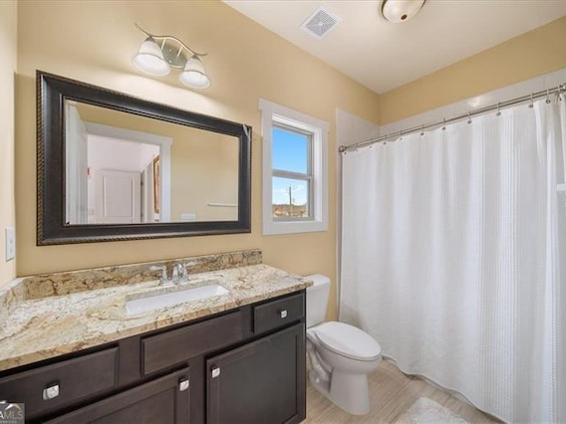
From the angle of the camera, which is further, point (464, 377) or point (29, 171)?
point (464, 377)

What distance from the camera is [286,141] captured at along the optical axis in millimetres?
2129

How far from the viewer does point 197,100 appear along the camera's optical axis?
153cm

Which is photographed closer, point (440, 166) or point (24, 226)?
point (24, 226)

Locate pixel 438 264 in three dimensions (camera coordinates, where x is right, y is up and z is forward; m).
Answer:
(1.11, -0.37, 1.76)

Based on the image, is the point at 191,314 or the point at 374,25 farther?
the point at 374,25

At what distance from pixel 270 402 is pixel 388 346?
1.27 meters

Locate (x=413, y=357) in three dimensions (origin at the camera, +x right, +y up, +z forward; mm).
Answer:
(1007, -1133, 1906)

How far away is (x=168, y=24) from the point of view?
1420mm

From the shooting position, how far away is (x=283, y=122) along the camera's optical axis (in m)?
2.02

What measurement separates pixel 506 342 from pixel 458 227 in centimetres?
71

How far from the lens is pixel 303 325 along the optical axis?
54.0 inches

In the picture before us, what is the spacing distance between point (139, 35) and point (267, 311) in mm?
1634

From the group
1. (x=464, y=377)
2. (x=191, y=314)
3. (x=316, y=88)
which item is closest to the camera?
(x=191, y=314)

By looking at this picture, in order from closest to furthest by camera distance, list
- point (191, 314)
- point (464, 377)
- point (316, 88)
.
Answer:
point (191, 314) < point (464, 377) < point (316, 88)

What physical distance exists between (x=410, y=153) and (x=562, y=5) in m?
1.23

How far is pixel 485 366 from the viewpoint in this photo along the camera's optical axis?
1.54 metres

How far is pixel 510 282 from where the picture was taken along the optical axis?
1.43 m

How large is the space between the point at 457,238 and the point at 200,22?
7.22 ft

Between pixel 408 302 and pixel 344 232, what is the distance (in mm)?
772

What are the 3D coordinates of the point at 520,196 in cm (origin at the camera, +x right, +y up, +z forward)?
(135, 9, 140)

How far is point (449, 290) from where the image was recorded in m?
1.71

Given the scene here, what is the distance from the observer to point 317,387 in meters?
1.77
